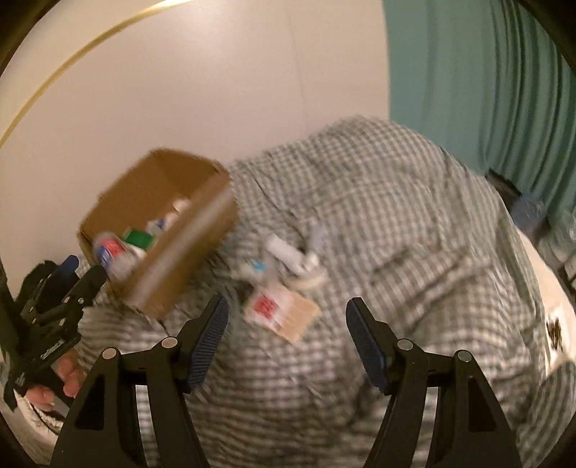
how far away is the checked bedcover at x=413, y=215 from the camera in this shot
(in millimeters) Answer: ~375 mm
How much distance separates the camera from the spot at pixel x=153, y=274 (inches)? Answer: ~10.8 in
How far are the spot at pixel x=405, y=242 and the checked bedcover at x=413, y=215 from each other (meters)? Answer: ~0.060 m
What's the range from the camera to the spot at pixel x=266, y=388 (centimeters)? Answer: ~28.0 cm
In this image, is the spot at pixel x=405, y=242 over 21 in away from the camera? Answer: no
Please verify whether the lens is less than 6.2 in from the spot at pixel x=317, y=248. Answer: no
